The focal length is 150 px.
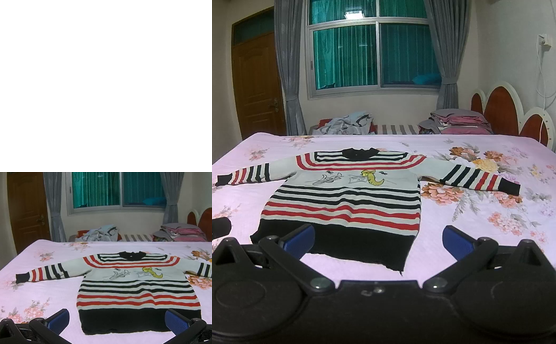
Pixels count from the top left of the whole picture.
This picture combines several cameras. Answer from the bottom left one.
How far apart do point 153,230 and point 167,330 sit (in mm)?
2223

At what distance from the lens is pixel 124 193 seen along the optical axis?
225.7 centimetres

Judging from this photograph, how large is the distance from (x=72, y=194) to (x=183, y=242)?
195.8 centimetres

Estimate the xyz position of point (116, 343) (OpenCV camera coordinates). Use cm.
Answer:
(2.3, 21.1, 31.5)

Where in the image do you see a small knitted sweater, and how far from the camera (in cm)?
(137,288), 51.8 cm

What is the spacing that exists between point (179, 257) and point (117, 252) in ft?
1.25

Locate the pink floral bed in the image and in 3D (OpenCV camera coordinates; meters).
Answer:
(26,294), at (-0.322, 0.137, 0.509)

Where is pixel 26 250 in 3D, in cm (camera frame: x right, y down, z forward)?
(-56.8, -6.8, 92.6)

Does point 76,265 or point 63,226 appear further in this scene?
point 63,226

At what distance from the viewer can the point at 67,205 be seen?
90.04 inches

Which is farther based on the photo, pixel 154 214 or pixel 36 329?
pixel 154 214

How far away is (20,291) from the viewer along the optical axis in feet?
1.72

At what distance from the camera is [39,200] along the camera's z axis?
219.9 cm

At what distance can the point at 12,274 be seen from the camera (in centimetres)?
65.4

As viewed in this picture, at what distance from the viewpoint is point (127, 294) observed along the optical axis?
0.49m

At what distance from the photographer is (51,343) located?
0.210ft

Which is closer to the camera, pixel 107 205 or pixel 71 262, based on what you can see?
pixel 71 262

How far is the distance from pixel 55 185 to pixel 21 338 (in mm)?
2415

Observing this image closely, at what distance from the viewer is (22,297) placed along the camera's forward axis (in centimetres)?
49.3

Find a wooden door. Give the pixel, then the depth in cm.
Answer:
(28, 209), 225.8 cm
